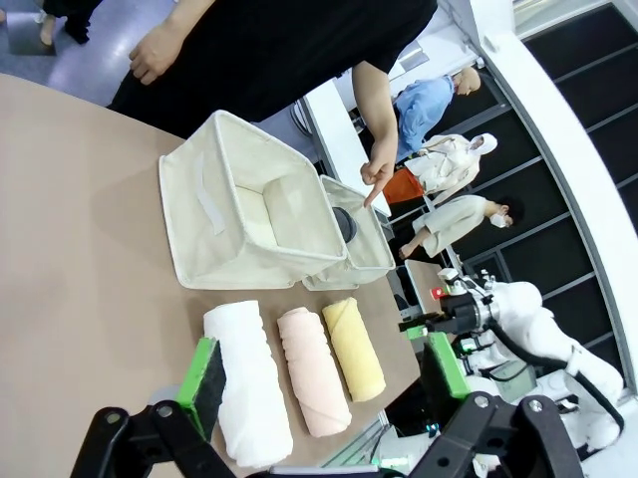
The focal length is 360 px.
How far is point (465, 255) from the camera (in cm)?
382.5
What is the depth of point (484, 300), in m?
0.73
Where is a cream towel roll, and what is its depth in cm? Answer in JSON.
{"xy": [315, 378], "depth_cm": 54.2}
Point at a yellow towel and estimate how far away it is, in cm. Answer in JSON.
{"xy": [346, 329], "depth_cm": 71.0}
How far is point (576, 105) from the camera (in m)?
2.99
